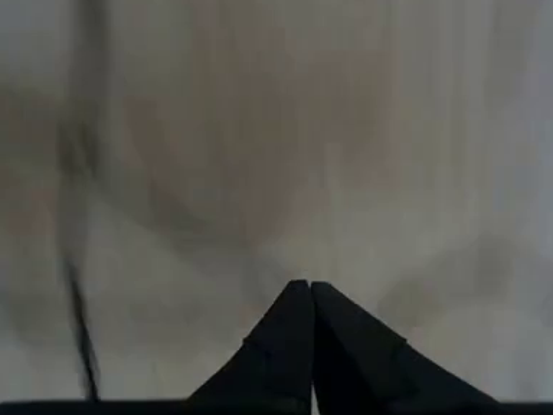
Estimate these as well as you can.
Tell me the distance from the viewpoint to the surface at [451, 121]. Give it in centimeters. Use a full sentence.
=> The camera sees the surface at [451, 121] at a depth of 13 centimeters.
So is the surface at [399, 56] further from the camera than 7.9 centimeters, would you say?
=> yes
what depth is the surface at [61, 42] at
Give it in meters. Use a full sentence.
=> The camera sees the surface at [61, 42] at a depth of 0.10 meters.
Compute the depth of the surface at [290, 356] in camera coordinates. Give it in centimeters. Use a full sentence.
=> From the lens, the surface at [290, 356] is about 7 centimeters away.
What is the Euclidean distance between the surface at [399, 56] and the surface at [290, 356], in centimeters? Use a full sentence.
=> Between the surface at [399, 56] and the surface at [290, 356], the distance is 8 centimeters.
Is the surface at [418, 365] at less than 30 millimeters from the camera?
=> no
